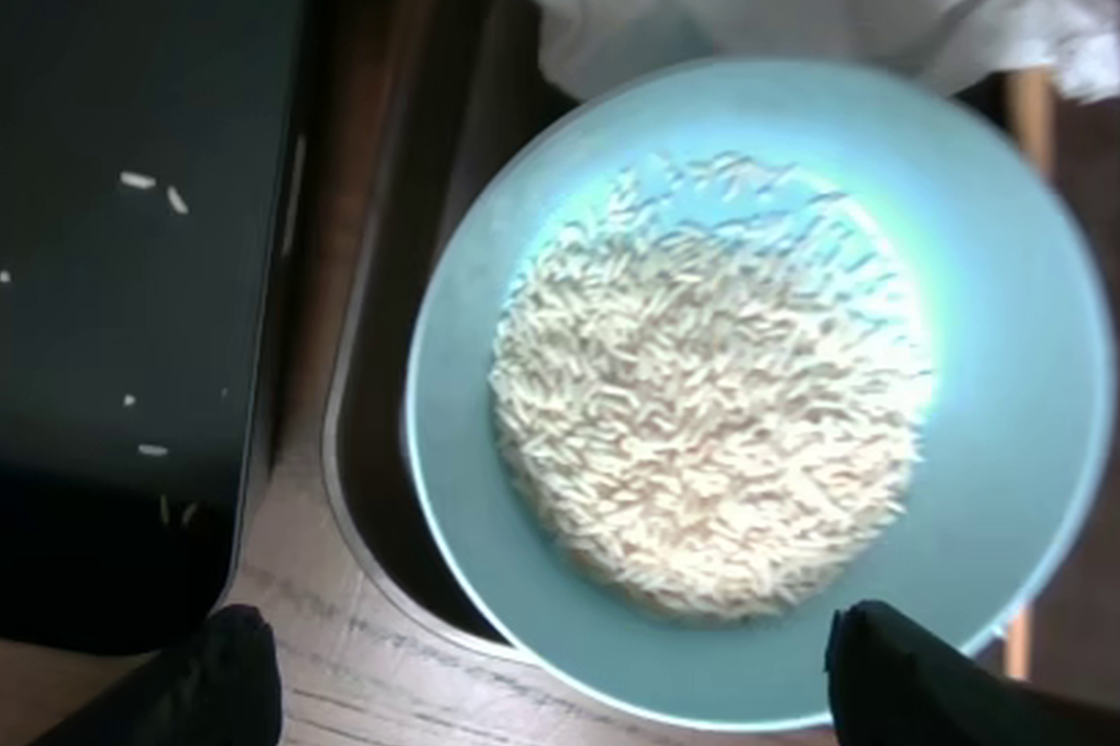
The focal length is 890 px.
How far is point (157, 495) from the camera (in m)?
0.20
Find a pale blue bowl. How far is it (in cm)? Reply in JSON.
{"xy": [971, 222], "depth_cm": 16.2}
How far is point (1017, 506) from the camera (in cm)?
16.2
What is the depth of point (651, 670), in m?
0.17
